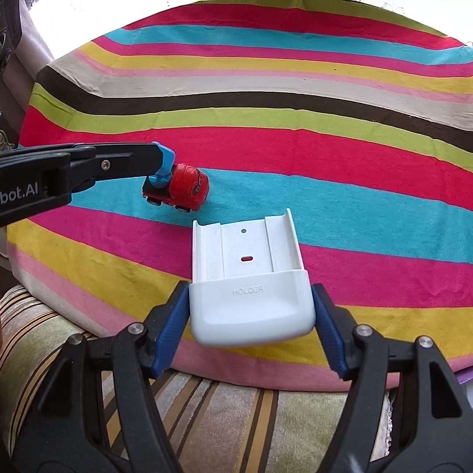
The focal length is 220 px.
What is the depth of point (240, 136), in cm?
23.6
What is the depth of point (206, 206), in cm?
19.7
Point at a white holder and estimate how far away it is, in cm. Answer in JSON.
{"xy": [250, 294], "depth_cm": 10.6}
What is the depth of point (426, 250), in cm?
15.2
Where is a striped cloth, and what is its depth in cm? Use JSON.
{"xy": [398, 146], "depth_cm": 20.8}
